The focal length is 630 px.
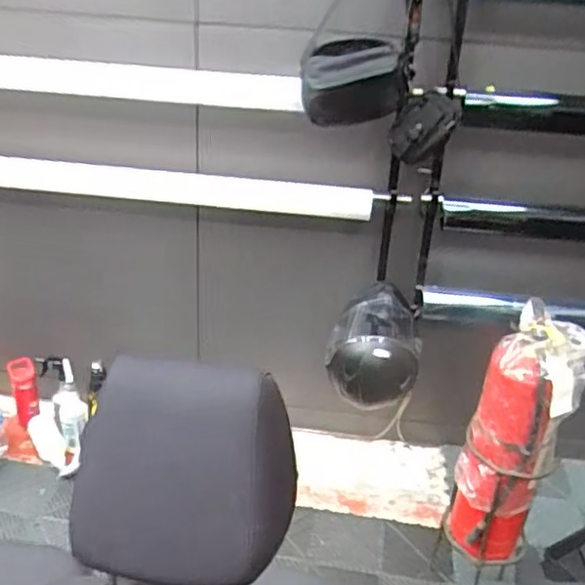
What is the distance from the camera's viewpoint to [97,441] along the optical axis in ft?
1.934

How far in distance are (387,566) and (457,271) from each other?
2.898 feet

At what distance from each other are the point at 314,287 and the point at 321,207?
417 mm

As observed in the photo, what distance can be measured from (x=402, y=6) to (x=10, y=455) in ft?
5.823

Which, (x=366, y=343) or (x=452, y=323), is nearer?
(x=366, y=343)

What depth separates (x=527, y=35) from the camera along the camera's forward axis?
1.479 meters

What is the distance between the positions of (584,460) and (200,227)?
1515 mm

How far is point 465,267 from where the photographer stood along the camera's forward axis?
1914mm

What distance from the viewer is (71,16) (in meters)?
1.531

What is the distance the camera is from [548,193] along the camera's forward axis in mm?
1836

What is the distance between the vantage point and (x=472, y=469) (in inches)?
54.77

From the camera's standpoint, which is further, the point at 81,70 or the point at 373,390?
the point at 373,390

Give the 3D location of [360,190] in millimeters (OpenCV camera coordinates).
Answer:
(180, -267, 1648)

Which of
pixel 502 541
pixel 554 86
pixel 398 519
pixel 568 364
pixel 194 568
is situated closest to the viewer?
pixel 194 568

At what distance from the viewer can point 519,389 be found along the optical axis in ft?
4.274

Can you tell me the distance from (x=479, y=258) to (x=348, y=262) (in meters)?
0.393

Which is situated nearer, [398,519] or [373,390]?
[373,390]

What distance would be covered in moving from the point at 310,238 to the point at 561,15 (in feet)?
2.807

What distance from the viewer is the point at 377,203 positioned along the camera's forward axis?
1.711 metres

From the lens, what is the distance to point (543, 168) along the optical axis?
1766 mm

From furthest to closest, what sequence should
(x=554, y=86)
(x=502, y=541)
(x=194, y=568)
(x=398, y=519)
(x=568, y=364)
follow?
(x=398, y=519) → (x=554, y=86) → (x=502, y=541) → (x=568, y=364) → (x=194, y=568)

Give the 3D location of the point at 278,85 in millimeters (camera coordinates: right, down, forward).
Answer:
(-33, -498, 1510)

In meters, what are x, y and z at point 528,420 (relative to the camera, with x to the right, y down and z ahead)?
(0.491, 0.266, 1.293)
